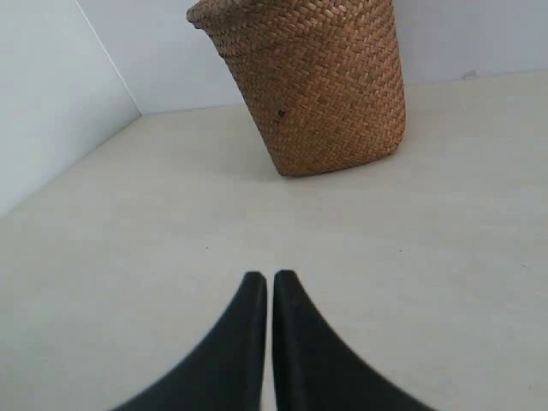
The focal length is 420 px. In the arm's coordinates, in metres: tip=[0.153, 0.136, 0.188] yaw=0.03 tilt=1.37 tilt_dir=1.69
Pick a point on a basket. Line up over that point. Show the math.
Basket: at (314, 66)
Spot straight below the gripper: below the picture
Offset right in the picture ≈ 0.028 m
Offset up in the picture ≈ 0.373 m
Picture right, in the arm's axes = (cos(yaw), sin(yaw)) = (cos(0.03), sin(0.03)) = (1.000, 0.030)
Picture up, in the arm's axes = (-sin(yaw), cos(yaw)) = (-0.030, 1.000)
Move = offset right × picture right + offset up × picture up = 0.028 × (1.000, 0.030) + 0.373 × (-0.030, 1.000) = (0.017, 0.374) m
Goal = tip + move = (0.153, 0.136) + (0.017, 0.374) = (0.170, 0.510) m
Distance to move = √(0.017² + 0.374²) = 0.374 m
Lined up before moving (within 0.02 m)? 0.374 ≥ 0.02, so no
